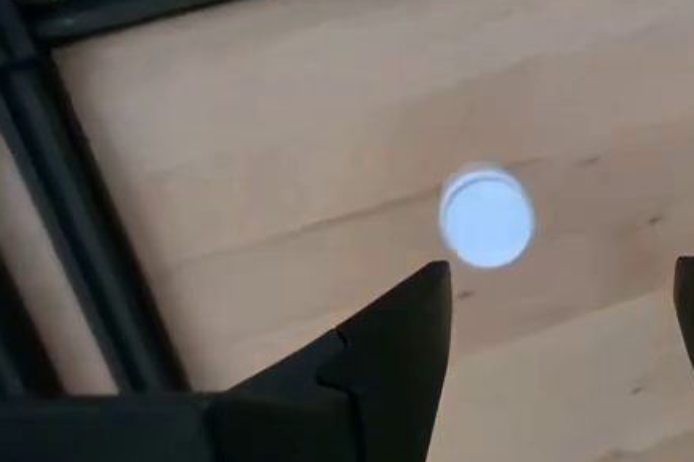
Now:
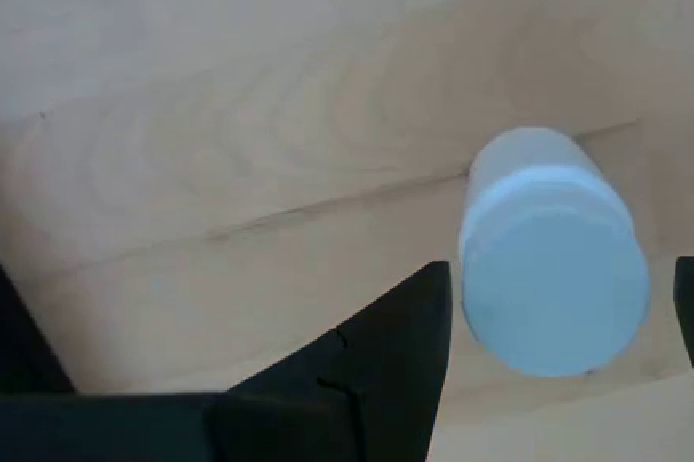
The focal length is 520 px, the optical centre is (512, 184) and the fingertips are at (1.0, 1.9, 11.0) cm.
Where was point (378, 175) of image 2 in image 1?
[380, 195]
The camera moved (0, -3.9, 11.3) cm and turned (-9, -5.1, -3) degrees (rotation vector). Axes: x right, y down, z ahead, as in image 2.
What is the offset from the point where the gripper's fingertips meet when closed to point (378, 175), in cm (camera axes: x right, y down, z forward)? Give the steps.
Match in image 1: (380, 195)
Lens distortion: small
Without the rotation = (380, 195) rotated by (9, 5.1, 3) degrees = (429, 108)
Parallax in y = 108 − 175 = -67 px
Pixels from centre = 108 − 184 = -76 px
Depth = (focal length × move down − pixels from centre × move ahead) / parallax = (520 × (-3.9) − (-76) × 11.3) / (-67) = (-2028 − (-858.8)) / (-67) = -1169.2 / (-67) = 17.5 cm
Right of the camera = (x − centre x) × depth / focal length = (378 − 512) × 17.5 / 520 = -4.5 cm
Down from the camera = (y − centre y) × depth / focal length = (175 − 184) × 17.5 / 520 = -0.3 cm
From the fingertips = (right, down, depth) − fingertips = (-4.5, -0.3, 17.5) − (1.0, 1.9, 11.0) = (-5.5, -2.2, 6.5) cm
Between the fingers? no
